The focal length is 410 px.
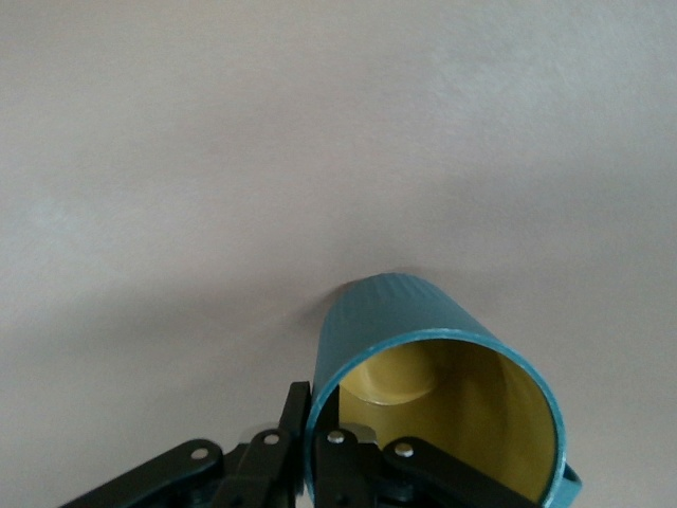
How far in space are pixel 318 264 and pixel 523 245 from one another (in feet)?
0.38

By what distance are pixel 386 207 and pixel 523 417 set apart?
124 millimetres

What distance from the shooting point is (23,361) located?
0.815 ft

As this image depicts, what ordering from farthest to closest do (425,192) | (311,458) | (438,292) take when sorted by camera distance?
(425,192), (438,292), (311,458)

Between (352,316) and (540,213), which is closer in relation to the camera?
(352,316)

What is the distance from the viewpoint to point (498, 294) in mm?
234

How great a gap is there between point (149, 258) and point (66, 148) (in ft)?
0.25

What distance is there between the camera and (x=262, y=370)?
24.5 centimetres

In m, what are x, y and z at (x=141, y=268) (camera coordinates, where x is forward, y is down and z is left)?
(0.237, 0.007, 0.116)

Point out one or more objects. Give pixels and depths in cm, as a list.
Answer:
- cup (424, 366): 21.8 cm

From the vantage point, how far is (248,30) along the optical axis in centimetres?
21.6

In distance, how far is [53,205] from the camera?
23.3 centimetres

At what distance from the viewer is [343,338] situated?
5.93 inches

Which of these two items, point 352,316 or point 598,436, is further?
point 598,436

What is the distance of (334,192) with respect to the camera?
22.7cm

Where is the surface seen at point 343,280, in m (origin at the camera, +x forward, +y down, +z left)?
(0.235, 0.014, -0.001)

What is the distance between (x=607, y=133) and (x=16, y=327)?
0.36 m

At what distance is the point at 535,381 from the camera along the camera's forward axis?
0.13 meters
